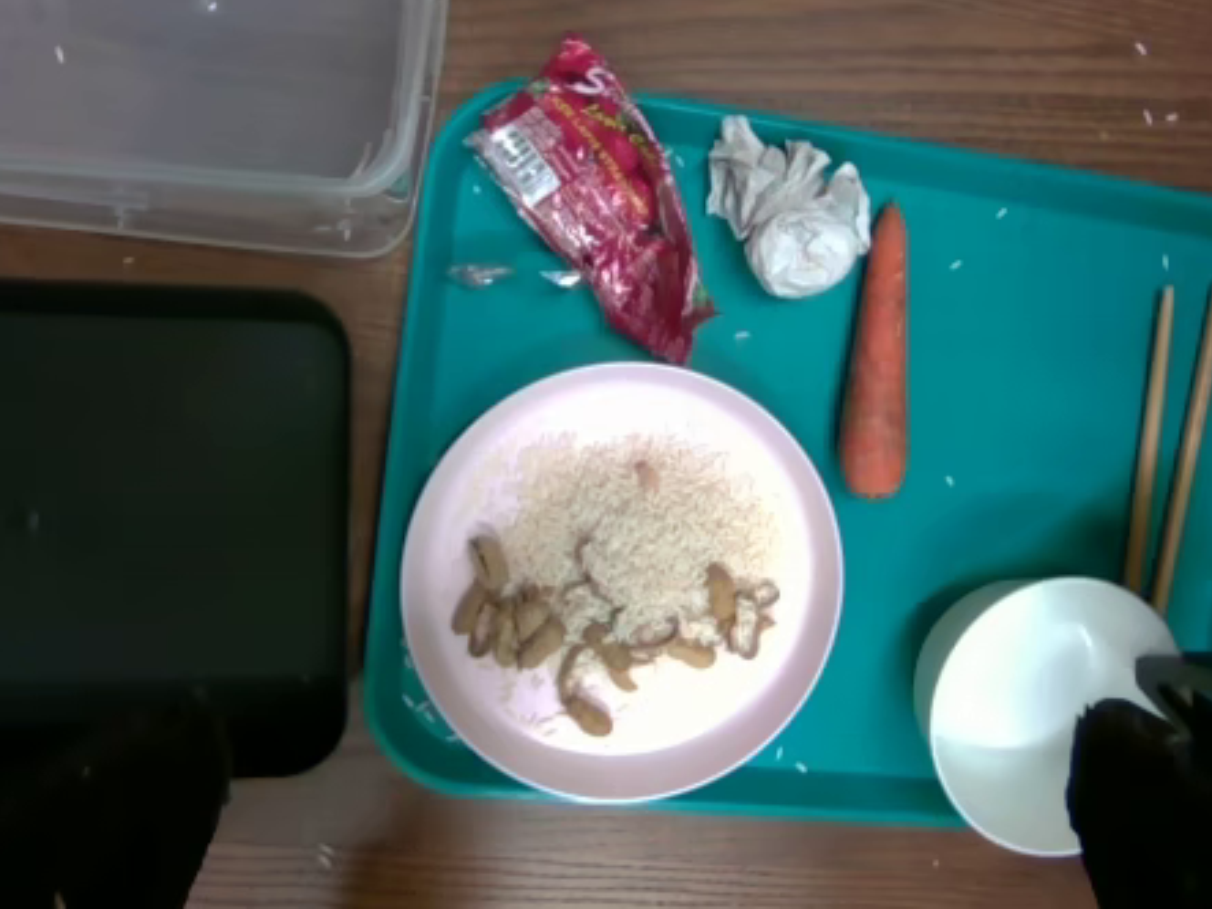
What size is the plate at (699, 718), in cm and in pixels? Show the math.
Physical size ≈ 18.7 cm
Edge pixels: (403, 583), (841, 583)
Size in the image = 841 − 403 = 438 px
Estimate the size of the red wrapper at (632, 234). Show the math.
Physical size ≈ 11.9 cm
Edge pixels: (526, 87), (698, 324)
Size in the image = √((698 − 526)² + (324 − 87)²) = 293 px
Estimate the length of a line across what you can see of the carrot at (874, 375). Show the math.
Physical size ≈ 11.7 cm
Edge pixels: (874, 231), (874, 496)
Size in the image = 496 − 231 = 265 px
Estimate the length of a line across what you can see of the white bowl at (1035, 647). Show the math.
Physical size ≈ 11.4 cm
Edge pixels: (965, 817), (1088, 579)
Size in the image = √((1088 − 965)² + (817 − 579)²) = 268 px
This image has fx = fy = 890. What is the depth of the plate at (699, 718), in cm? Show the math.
Depth = focal length × physical size / size in the image = 890 × 18.7 / 438 = 38.0 cm
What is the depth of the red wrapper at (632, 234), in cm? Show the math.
Depth = focal length × physical size / size in the image = 890 × 11.9 / 293 = 36.1 cm
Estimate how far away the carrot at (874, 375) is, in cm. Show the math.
Depth = focal length × physical size / size in the image = 890 × 11.7 / 265 = 39.3 cm
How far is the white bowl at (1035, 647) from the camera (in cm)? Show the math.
Depth = focal length × physical size / size in the image = 890 × 11.4 / 268 = 37.9 cm
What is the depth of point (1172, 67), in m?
0.426
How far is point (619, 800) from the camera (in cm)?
37.3
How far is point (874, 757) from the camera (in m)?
0.411
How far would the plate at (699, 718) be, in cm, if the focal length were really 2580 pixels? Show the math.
Depth = focal length × physical size / size in the image = 2580 × 18.7 / 438 = 110.2 cm
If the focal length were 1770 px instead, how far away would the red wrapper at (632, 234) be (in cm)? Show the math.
Depth = focal length × physical size / size in the image = 1770 × 11.9 / 293 = 71.9 cm
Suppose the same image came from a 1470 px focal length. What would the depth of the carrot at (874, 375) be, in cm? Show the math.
Depth = focal length × physical size / size in the image = 1470 × 11.7 / 265 = 64.9 cm
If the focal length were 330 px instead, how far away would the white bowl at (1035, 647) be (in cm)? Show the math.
Depth = focal length × physical size / size in the image = 330 × 11.4 / 268 = 14.0 cm
